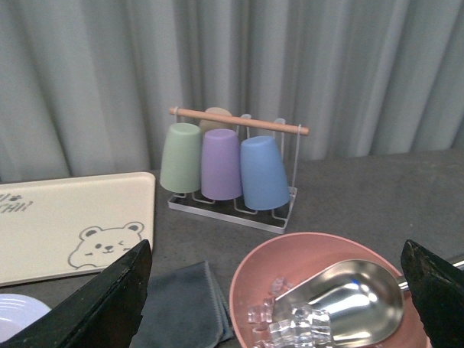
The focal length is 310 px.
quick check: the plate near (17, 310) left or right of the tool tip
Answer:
For the plate near (17, 310), it's left.
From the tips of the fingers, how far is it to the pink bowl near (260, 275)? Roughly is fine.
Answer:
Approximately 30 cm.
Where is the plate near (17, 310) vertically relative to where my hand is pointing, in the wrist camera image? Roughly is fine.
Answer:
26 cm down.
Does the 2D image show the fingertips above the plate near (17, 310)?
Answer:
Yes.
